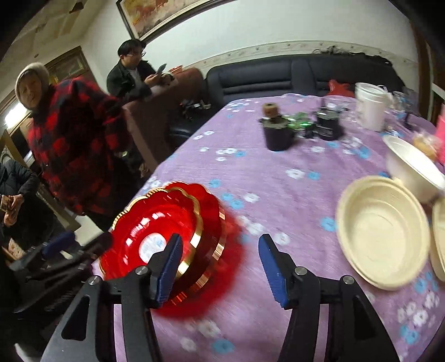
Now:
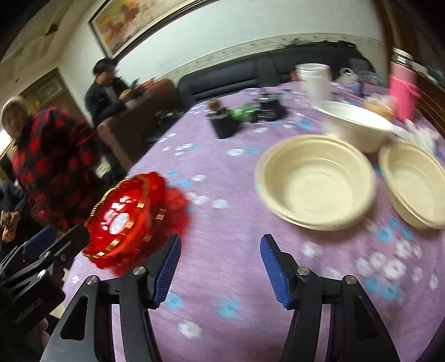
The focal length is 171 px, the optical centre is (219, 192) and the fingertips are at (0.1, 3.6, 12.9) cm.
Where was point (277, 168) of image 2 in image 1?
[350, 209]
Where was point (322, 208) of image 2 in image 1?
[380, 257]
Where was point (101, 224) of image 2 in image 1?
[126, 241]
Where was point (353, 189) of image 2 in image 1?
[407, 241]
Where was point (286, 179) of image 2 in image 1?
[353, 220]
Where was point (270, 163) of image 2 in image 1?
[348, 205]
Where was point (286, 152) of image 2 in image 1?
[360, 191]
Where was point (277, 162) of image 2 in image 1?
[352, 203]
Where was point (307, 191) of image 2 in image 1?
[369, 235]
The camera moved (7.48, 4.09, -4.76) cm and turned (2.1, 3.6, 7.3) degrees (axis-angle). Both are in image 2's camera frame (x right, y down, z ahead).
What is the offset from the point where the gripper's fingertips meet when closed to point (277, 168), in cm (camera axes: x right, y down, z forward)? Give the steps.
In image 1: (350, 209)
Lens distortion: too large to triangulate
Depth ≈ 22.3 cm
Right of the camera ≈ 7.8 cm
Down from the camera ≈ -3.3 cm
From the fingertips = (right, down, depth) - fingertips = (7.8, -3.3, 22.3) - (0.1, 3.6, 12.9) = (7.7, -6.9, 9.4) cm
Would the fingertips close on that exact spot? no
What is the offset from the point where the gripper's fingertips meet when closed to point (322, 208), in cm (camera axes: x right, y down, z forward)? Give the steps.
In image 1: (380, 257)
Lens distortion: too large to triangulate
Depth ≈ 18.8 cm
Right of the camera ≈ 13.0 cm
Down from the camera ≈ 2.0 cm
From the fingertips = (right, down, depth) - fingertips = (13.0, 2.0, 18.8) - (0.1, 3.6, 12.9) = (12.9, -1.6, 5.9) cm
Would the fingertips close on that exact spot? no
